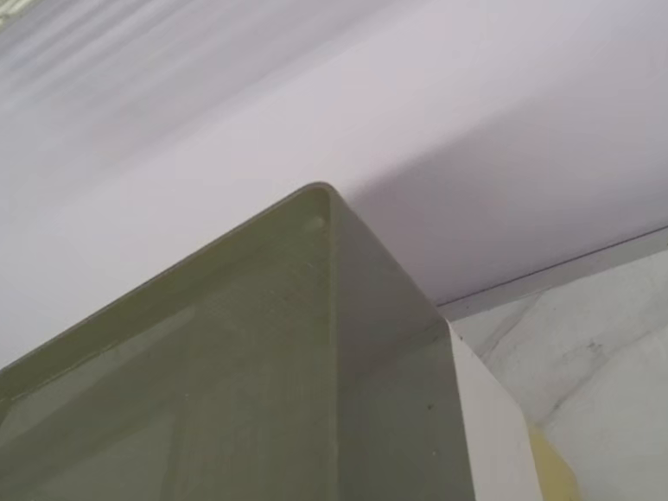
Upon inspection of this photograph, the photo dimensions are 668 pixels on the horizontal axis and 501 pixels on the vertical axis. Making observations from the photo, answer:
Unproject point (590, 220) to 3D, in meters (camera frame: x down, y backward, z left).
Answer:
(-0.017, -0.393, -0.172)

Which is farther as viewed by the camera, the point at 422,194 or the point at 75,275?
the point at 75,275

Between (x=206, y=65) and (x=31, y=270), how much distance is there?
0.219 m

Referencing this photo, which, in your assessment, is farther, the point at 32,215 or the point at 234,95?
the point at 32,215

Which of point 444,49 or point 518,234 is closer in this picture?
point 444,49

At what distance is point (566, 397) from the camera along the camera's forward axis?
342 millimetres

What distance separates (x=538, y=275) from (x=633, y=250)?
0.061 m

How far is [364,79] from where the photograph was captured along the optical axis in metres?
0.331

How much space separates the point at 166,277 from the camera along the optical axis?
0.709 feet

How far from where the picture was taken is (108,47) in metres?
0.319

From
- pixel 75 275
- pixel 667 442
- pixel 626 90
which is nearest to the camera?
pixel 667 442

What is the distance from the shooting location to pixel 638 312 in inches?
13.85

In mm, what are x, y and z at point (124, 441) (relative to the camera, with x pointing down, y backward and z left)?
(57, -182, 67)

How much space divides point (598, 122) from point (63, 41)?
0.300 m

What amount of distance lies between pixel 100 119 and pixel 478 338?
0.899 feet

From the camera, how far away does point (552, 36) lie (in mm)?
312

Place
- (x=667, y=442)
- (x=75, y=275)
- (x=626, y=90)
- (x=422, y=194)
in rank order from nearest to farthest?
1. (x=667, y=442)
2. (x=626, y=90)
3. (x=422, y=194)
4. (x=75, y=275)

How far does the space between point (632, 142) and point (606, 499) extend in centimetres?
19.3

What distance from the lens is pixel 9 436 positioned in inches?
8.81

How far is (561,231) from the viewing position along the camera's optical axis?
39.9 cm

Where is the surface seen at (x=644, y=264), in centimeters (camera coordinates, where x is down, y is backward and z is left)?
(1.0, -36.9, -19.7)

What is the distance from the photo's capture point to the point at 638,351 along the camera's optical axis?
337 mm

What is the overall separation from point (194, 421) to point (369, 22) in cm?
21.8
